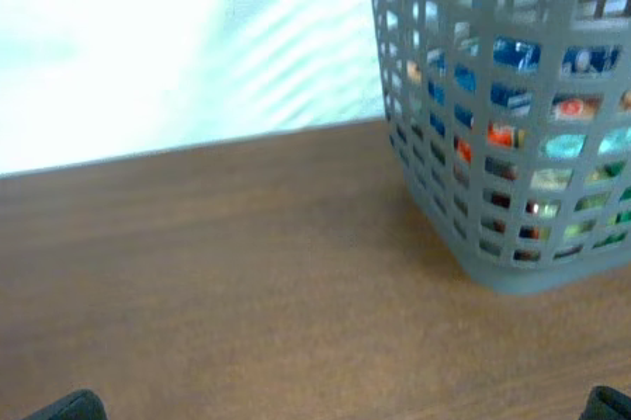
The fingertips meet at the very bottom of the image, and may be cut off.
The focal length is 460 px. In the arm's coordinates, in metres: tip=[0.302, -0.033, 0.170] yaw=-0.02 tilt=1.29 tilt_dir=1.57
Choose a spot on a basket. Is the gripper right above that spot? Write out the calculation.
Basket: at (597, 118)
Spot straight below the gripper: below the picture
Error right in the picture ~ 0.116 m
Error up in the picture ~ 0.161 m
Picture right, in the arm's axes = (cos(yaw), sin(yaw)) = (cos(-0.02), sin(-0.02)) = (1.000, -0.020)
Picture up, in the arm's axes = (-sin(yaw), cos(yaw)) = (0.020, 1.000)
Move = error right * picture right + error up * picture up = 0.116 * (1.000, -0.020) + 0.161 * (0.020, 1.000) = (0.119, 0.159) m
Goal = tip + move = (0.302, -0.033) + (0.119, 0.159) = (0.421, 0.126) m
Distance to move = sqrt(0.119**2 + 0.159**2) = 0.199 m
Lined up (within 0.02 m)? 0.199 >= 0.02, so no
